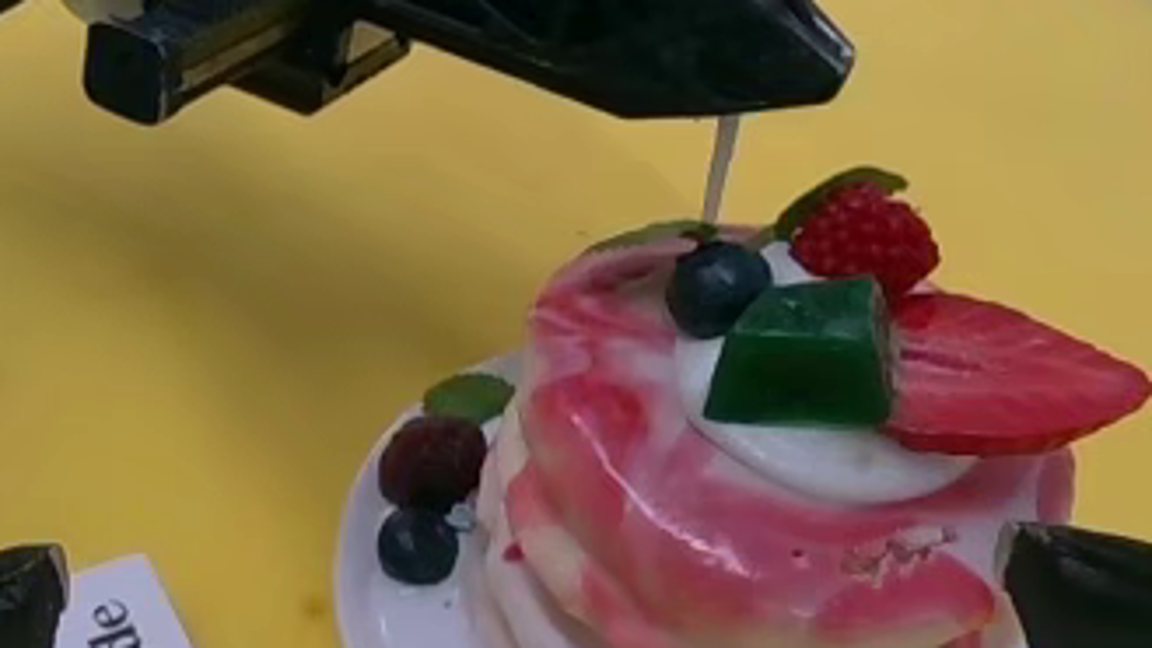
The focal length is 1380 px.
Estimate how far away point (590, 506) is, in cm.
19.0
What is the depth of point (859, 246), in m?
0.19
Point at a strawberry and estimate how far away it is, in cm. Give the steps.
Position in the image: (989, 376)
Opposite edges: (889, 363), (1141, 405)
Size in the image = √((1141 − 889)² + (405 − 363)²) = 255 px
Physical size ≈ 3.2 cm
Distance from the camera = focal length × physical size ÷ size in the image = 1380 × 3.2 ÷ 255 = 17.3 cm
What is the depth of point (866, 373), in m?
0.18
